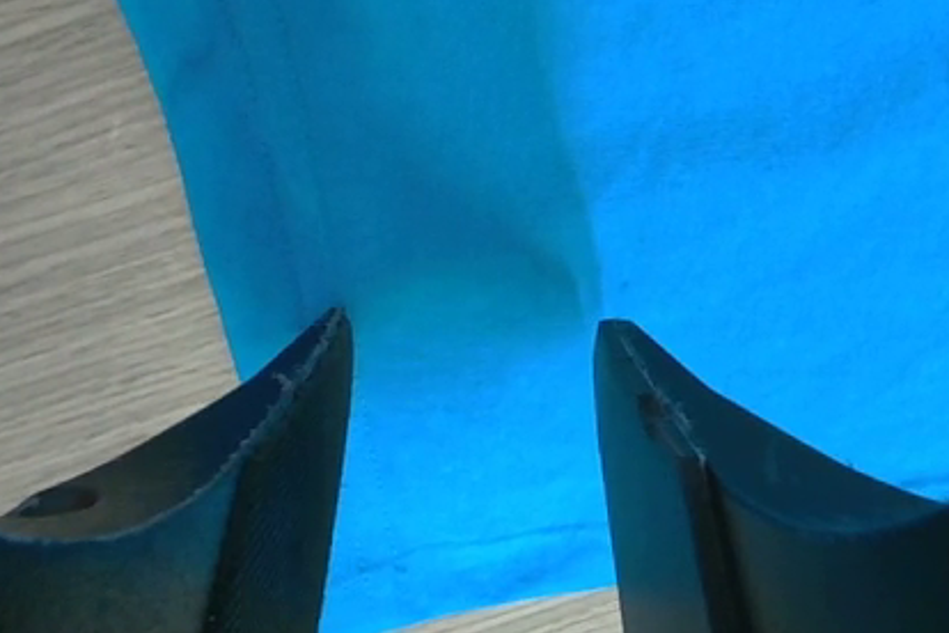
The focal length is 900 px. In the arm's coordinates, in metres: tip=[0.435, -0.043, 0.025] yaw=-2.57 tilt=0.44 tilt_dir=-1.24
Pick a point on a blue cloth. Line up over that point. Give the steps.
Blue cloth: at (769, 14)
Spot straight below the gripper: (473, 300)
Gap right in the picture ≈ 0.046 m
Gap up in the picture ≈ 0.050 m
Picture right, in the arm's axes = (cos(yaw), sin(yaw)) = (cos(-2.57), sin(-2.57)) = (-0.841, -0.541)
Picture up, in the arm's axes = (-sin(yaw), cos(yaw)) = (0.541, -0.841)
Move = gap right × picture right + gap up × picture up = 0.046 × (-0.841, -0.541) + 0.050 × (0.541, -0.841) = (-0.012, -0.067) m
New position = tip + move = (0.435, -0.043) + (-0.012, -0.067) = (0.423, -0.110) m
Distance to move = √((-0.012)² + (-0.067)²) = 0.068 m
Already lined up (within 0.02 m)? 0.068 ≥ 0.02, so no
